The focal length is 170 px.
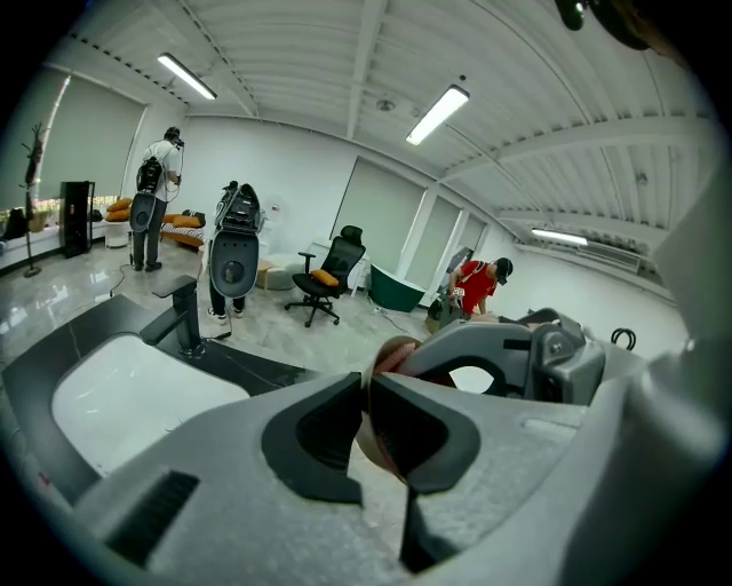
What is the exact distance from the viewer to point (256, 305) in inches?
71.17

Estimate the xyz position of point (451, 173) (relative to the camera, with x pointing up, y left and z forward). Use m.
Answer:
(2.049, -1.532, 2.616)

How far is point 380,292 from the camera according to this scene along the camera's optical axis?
3.08m

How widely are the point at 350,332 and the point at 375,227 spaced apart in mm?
2185

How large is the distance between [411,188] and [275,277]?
3.04 m

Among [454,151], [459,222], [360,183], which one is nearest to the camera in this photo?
[454,151]

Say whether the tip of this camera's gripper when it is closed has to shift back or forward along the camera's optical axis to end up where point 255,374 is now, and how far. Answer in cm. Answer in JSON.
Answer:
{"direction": "forward", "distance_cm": 22.3}

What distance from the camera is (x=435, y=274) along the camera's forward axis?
381.9cm

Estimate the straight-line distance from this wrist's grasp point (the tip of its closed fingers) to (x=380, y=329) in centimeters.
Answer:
233.8

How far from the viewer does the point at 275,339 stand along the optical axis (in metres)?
1.47

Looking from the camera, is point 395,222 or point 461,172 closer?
point 461,172

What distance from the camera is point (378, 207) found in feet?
10.54

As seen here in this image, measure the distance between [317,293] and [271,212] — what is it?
6.354ft

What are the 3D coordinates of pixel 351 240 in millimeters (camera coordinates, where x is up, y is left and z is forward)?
(562, 179, 2074)

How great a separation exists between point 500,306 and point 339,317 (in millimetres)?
4503

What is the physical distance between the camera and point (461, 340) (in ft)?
0.34

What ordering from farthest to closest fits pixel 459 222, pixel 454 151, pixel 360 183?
pixel 459 222 → pixel 360 183 → pixel 454 151

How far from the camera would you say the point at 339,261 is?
2.11 metres

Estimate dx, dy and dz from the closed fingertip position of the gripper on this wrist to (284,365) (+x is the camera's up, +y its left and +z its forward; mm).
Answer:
(-147, 216, 283)

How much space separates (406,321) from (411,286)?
63.0cm

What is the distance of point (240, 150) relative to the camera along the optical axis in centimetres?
228.1

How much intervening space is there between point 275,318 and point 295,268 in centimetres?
88.9

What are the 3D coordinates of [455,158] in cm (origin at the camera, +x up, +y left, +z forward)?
(211.8, -147.6, 228.2)

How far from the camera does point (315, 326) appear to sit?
1.89m

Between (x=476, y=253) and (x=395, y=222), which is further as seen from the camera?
(x=476, y=253)

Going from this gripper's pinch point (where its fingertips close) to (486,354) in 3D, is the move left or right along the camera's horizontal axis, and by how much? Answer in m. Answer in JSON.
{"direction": "right", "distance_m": 0.070}

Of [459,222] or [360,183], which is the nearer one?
[360,183]
